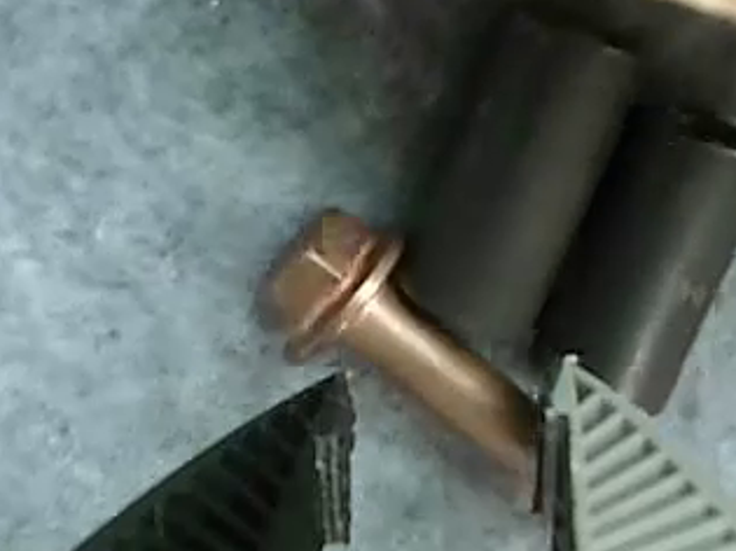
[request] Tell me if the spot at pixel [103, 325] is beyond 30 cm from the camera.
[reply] No
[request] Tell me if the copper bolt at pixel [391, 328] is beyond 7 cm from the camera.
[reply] Yes
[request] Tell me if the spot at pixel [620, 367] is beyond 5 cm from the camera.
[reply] Yes
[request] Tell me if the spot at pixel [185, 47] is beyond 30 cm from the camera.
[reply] No
